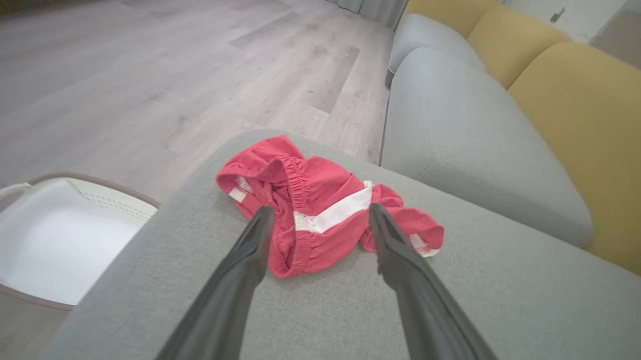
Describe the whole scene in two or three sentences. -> A crumpled red piece of clothing with white bands lies on a grey upholstered seat, with two dark gripper fingers reaching toward it. More grey seating with yellow backrests runs along the right side. A pale wood-look floor fills the upper left, and part of a white container with a brown rim shows at the left edge.
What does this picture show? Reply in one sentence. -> It shows a gripper's two dark fingers over a crumpled red and white garment on a grey and yellow sofa.
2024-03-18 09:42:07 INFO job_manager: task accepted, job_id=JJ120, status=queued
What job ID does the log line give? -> JJ120
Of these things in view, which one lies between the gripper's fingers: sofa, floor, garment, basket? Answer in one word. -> Garment
How far is the surface at <522, 226> from me, looking through this camera? -> 0.47 m.
Which is the more faraway one, the white basket at <60, 244> or the cushion at <300, 309>? -> The white basket.
